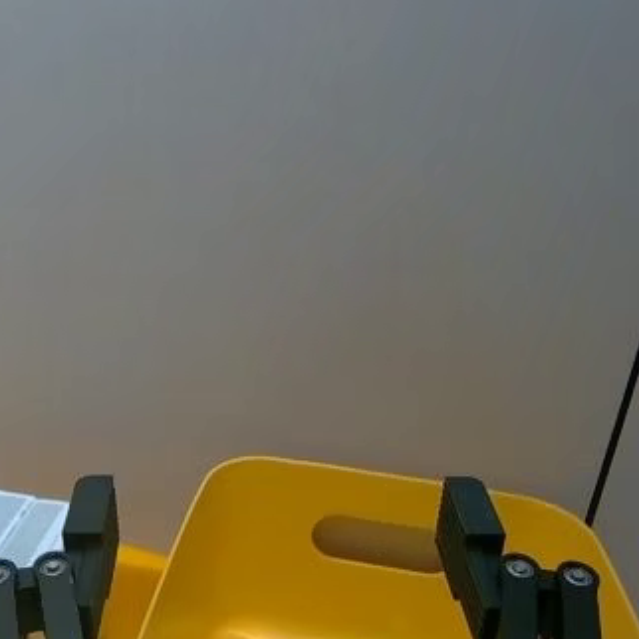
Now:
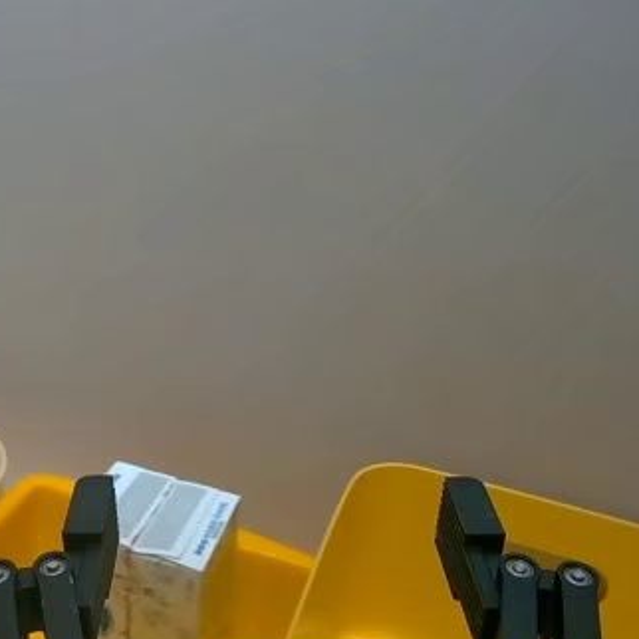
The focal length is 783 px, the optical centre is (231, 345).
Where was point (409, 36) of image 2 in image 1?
[216, 46]
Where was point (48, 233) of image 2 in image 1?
out of view
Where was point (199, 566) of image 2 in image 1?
hidden
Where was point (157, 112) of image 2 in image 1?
out of view
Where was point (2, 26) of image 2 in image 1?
out of view
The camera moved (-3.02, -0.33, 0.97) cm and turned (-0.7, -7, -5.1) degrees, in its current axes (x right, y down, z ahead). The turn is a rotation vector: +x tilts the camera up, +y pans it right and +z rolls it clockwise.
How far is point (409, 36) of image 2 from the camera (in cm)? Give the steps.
In image 1: (216, 46)
Lens distortion: small
Without the rotation = (216, 46) rotated by (0.7, 7, 5.1) degrees = (339, 37)
Disparity in x = 339 − 409 = -70 px
Pixels from centre = 339 − 231 = 108 px
Depth = (focal length × move right − pixels from centre × move ahead) ÷ disparity = (783 × (-3.02) − 108 × 0.97) ÷ (-70) = (-2364.66 − 104.76) ÷ (-70) = -2469.42 ÷ (-70) = 35.3 cm
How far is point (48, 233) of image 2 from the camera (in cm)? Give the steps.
In image 1: out of view, so can't triangulate
Depth by eye ≈ 45.7 cm
